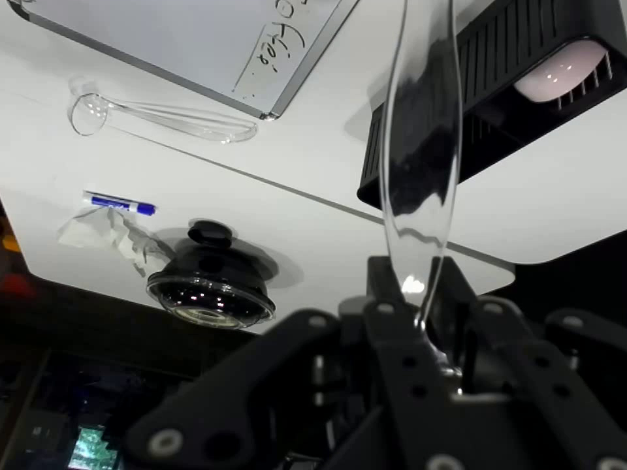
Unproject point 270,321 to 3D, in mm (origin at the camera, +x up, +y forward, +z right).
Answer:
(-239, 1323, -118)

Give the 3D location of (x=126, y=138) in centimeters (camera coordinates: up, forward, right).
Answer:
(12.7, 63.8, -24.7)

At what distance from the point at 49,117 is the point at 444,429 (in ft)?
2.219

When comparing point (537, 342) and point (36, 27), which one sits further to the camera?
point (36, 27)

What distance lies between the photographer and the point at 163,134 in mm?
619

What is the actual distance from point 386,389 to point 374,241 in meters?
0.716

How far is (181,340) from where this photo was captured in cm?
445.5

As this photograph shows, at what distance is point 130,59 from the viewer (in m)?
0.505

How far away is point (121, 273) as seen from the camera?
1.134 m

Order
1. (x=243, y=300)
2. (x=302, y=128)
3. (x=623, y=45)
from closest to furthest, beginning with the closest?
(x=623, y=45) < (x=302, y=128) < (x=243, y=300)

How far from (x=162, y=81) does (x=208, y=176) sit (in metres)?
0.186

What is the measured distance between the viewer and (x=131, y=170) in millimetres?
707

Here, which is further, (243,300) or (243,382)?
(243,300)

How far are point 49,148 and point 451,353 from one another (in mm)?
705

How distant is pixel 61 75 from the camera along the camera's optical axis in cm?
54.6

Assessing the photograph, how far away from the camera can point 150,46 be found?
0.485 m

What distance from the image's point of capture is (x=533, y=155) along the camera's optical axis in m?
0.544

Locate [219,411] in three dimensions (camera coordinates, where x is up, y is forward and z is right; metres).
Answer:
(-0.033, 0.090, -0.018)

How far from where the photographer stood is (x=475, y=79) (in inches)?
14.03

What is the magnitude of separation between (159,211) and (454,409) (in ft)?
2.588

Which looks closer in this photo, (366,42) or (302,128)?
(366,42)

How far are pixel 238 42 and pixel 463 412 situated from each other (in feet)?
1.454

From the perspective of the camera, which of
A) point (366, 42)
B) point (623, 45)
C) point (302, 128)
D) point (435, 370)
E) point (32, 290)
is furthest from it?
point (32, 290)
